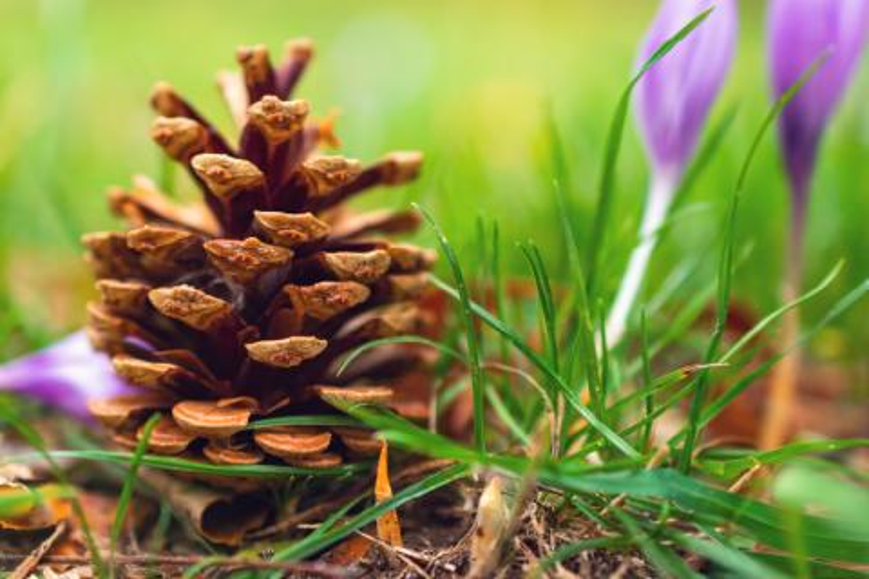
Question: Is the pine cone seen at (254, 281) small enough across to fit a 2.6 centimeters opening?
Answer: no

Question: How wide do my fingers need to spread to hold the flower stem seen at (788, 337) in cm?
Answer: That'd be about 0.3 centimeters.

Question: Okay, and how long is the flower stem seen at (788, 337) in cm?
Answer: Somewhere around 5.2 centimeters.

